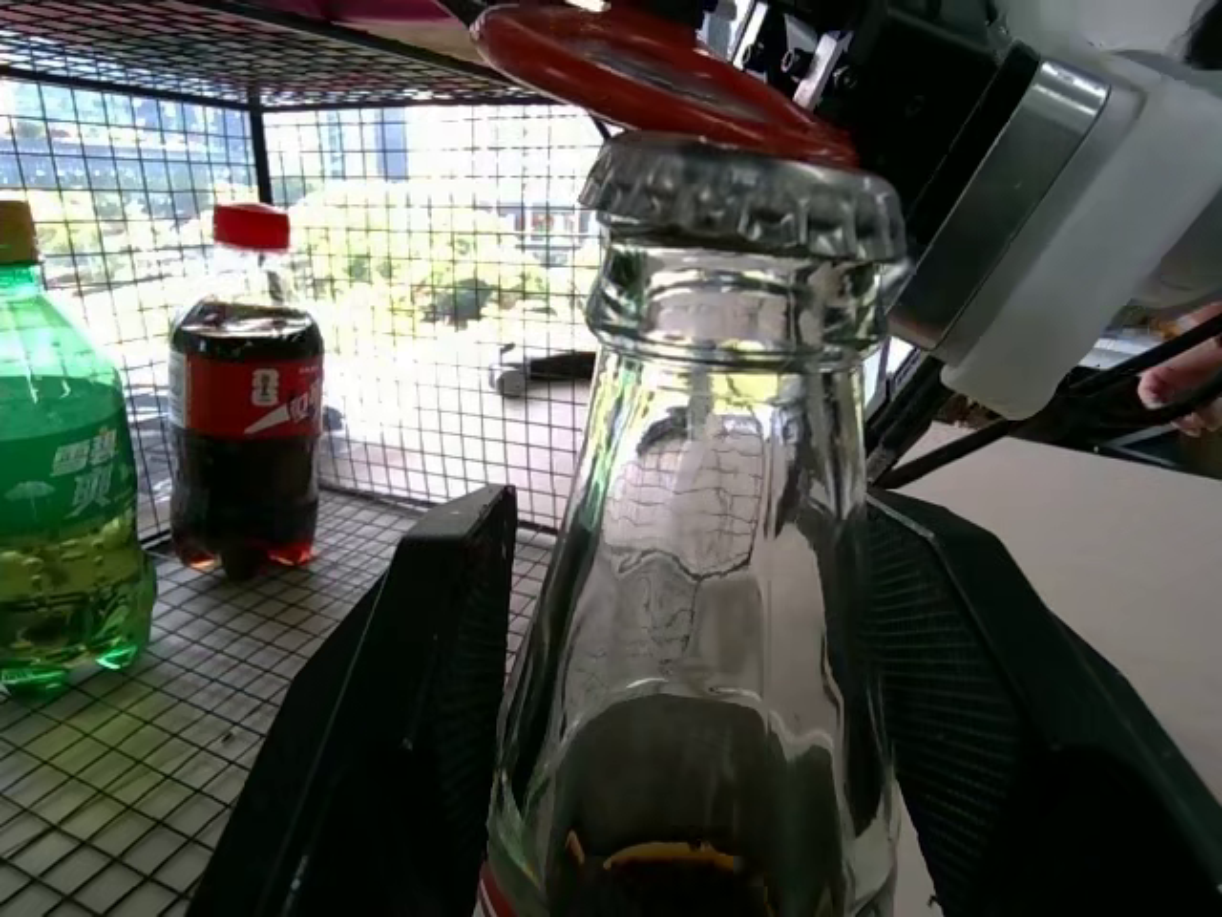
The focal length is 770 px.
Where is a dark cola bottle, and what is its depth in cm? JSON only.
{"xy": [243, 344], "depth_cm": 29.5}
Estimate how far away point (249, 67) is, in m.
0.277
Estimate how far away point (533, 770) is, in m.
0.080
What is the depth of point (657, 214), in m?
0.070
